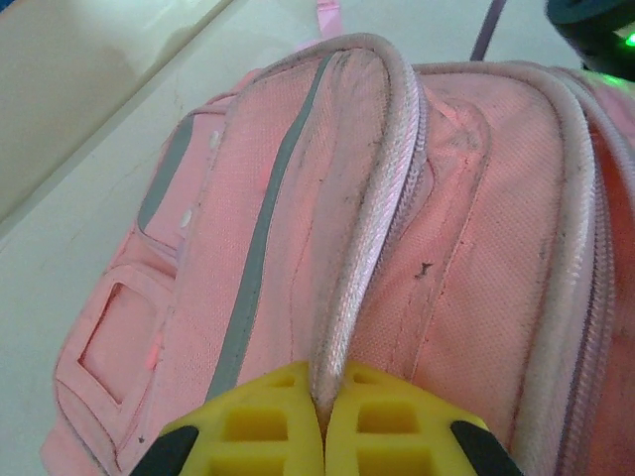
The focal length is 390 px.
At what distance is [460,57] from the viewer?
394 mm

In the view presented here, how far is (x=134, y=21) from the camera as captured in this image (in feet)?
1.42

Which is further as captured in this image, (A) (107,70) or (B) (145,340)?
(A) (107,70)

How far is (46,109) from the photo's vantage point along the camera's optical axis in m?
0.42

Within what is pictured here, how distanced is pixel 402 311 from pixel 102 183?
421mm

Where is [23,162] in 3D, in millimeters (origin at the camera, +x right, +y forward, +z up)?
(-333, 435, 83)

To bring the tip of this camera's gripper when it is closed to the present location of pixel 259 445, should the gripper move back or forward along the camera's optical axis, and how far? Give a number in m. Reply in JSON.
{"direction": "back", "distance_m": 0.034}

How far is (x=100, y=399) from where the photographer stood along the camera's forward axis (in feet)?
1.00

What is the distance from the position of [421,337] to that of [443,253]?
0.074 feet

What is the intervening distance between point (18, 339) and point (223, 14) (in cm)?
42.7

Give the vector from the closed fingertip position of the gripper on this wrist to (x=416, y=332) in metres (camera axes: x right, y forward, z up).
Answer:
(0.023, 0.005, 0.010)

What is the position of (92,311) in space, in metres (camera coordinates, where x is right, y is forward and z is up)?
(-0.193, 0.330, -0.065)

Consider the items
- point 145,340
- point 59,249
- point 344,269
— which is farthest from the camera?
point 59,249

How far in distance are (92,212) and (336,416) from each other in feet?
1.41

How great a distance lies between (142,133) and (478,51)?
37.1 centimetres

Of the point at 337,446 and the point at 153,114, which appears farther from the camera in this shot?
the point at 153,114

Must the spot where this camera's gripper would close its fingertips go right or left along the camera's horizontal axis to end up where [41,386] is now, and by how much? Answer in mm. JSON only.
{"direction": "left", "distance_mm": 262}

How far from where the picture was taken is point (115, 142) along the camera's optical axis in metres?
0.44

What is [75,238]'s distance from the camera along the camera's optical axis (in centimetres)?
40.8

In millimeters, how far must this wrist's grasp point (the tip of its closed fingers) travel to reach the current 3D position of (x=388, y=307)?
24

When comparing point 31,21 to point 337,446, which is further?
point 31,21

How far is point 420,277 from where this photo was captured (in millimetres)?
102

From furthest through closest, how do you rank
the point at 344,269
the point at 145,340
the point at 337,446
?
the point at 145,340 > the point at 344,269 > the point at 337,446

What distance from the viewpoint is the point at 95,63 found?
16.89 inches

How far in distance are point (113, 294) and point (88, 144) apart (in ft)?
0.71

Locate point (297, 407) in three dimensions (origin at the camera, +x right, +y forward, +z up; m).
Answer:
(-0.004, 0.069, -0.031)

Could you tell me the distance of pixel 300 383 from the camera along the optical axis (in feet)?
0.26
